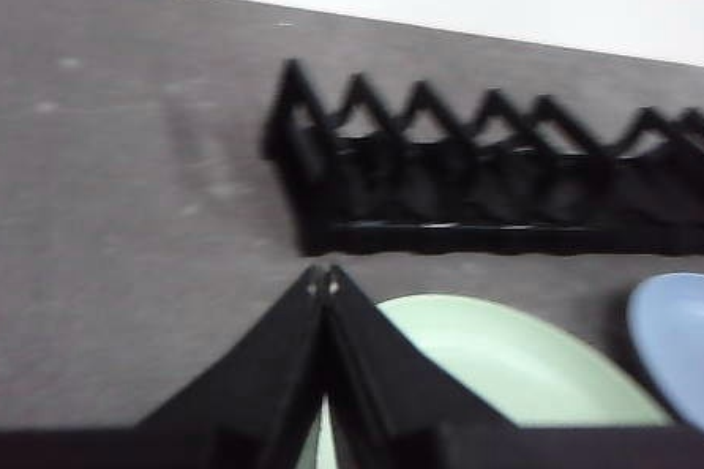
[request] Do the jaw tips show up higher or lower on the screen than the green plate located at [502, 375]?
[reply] Higher
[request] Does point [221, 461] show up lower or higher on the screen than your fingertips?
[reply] Lower
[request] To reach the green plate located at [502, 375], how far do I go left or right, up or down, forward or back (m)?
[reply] Right: 0.097 m, then down: 0.180 m, then forward: 0.204 m
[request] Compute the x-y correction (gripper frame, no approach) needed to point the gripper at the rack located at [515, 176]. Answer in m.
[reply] Right: 0.147 m, then down: 0.143 m
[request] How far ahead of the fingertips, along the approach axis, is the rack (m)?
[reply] 0.390 m
